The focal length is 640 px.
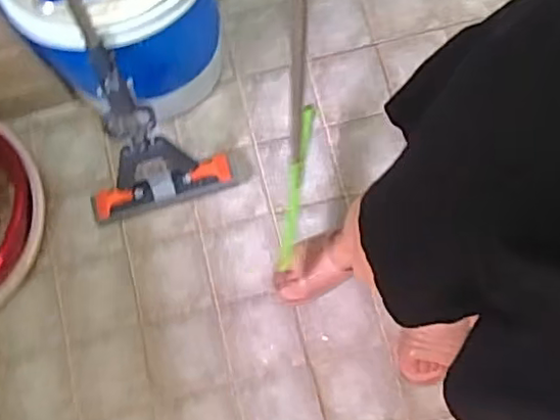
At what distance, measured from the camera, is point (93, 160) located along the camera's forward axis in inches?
49.09

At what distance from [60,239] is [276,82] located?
54.5 centimetres

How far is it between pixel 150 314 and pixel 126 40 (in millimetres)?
565

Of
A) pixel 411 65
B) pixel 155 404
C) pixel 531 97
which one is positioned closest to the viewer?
pixel 531 97

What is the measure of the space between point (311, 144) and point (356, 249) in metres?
0.254

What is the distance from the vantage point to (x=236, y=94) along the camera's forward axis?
4.273ft

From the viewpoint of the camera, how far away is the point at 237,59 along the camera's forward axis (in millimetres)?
1308

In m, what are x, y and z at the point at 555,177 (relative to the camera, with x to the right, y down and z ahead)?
(0.165, -0.020, 0.394)

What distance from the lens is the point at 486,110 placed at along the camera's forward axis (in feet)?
1.511

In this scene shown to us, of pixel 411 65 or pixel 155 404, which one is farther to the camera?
pixel 411 65

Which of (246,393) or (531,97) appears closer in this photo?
(531,97)

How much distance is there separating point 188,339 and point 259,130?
0.443 metres

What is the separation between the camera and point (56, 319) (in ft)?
3.983

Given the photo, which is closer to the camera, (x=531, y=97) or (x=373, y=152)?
(x=531, y=97)

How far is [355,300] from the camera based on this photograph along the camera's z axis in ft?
4.044

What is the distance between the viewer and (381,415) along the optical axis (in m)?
1.195

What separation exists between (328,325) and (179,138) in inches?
18.33

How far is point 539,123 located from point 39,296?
1047mm

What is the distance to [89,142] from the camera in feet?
4.084

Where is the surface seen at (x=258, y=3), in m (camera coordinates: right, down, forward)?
(-0.049, -0.455, 1.379)

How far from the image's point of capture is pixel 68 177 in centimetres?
128.9

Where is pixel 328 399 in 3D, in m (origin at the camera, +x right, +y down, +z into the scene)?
(0.087, 0.346, 1.197)

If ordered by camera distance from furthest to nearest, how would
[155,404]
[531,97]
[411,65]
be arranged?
[411,65], [155,404], [531,97]
